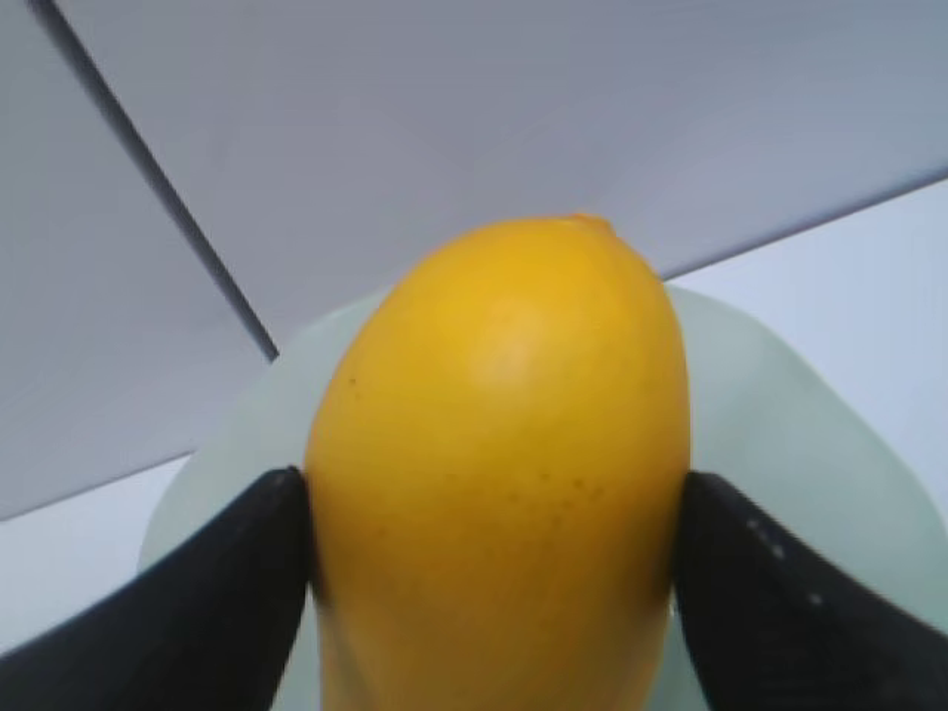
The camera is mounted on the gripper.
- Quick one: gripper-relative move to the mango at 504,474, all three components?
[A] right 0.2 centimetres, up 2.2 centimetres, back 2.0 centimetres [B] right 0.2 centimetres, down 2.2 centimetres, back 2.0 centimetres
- [A]
